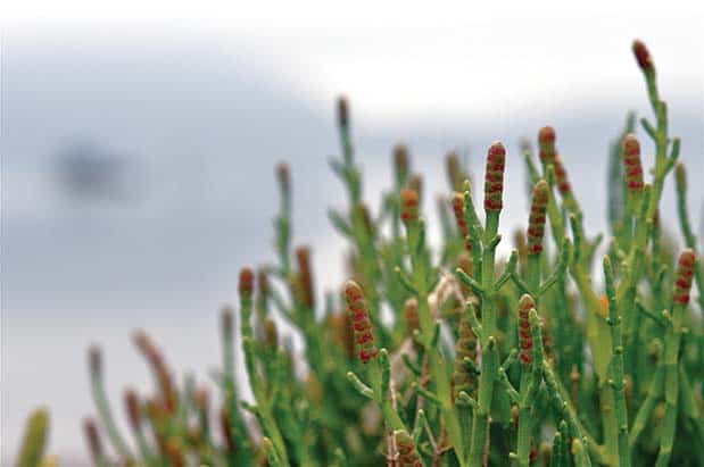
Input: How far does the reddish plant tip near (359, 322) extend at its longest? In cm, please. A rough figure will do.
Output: 2 cm or so.
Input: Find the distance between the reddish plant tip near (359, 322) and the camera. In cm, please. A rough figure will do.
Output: 41 cm from the camera.
